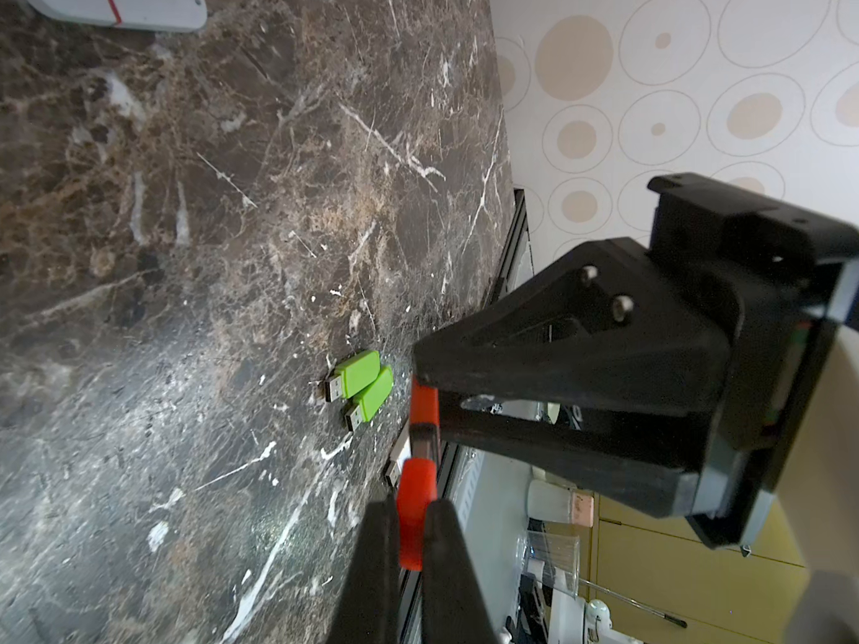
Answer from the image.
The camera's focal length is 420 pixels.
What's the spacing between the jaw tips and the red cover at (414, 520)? Looks like 0.008 m.
